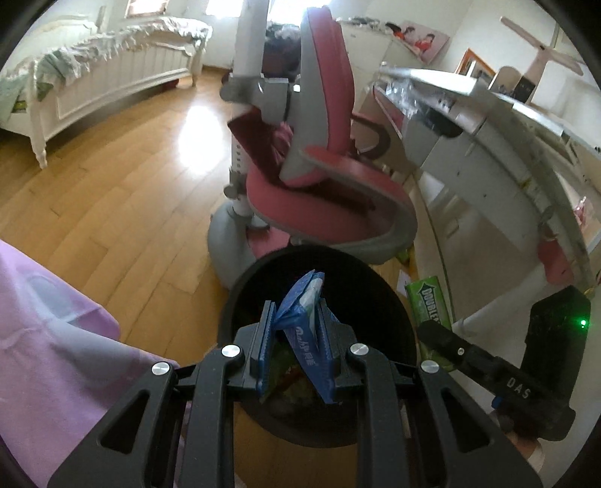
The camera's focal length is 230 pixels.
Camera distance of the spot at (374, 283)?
approximately 36.4 cm
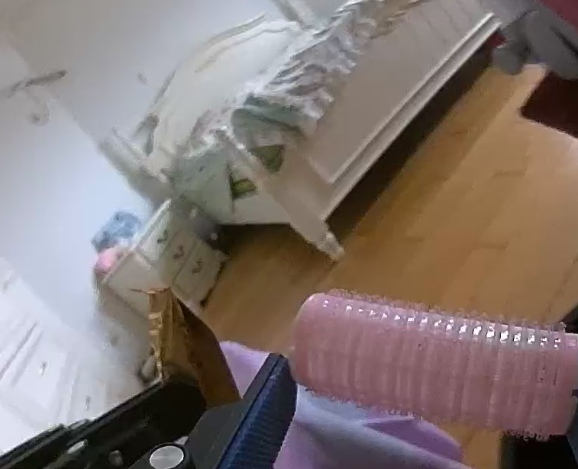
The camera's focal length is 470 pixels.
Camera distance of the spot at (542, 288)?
approximately 96.5 cm
